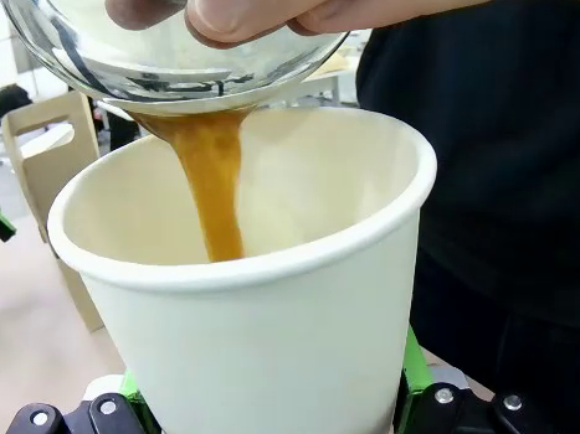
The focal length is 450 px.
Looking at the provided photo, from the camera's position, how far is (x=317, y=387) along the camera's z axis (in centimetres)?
8.7

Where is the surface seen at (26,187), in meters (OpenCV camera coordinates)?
(-0.264, -0.030, 0.401)

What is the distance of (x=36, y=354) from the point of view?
0.392 metres

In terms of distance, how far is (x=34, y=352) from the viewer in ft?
1.295

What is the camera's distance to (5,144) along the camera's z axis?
0.380 meters

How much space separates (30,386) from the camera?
0.351 meters

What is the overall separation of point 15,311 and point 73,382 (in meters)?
0.173

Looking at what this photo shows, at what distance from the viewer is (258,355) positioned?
0.079 metres

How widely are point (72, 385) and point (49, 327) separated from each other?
107 mm

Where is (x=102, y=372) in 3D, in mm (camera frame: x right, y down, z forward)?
(-167, 141, 366)

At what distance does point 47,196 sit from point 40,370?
18.1 cm

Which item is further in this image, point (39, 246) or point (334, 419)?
point (39, 246)

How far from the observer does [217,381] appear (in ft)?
0.272

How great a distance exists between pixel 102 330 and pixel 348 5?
1.374 ft

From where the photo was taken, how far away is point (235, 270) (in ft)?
0.224

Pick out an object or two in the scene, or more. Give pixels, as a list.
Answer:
- dark brown drink [214, 190]
- jug [147, 11]
- lidless cup [257, 321]
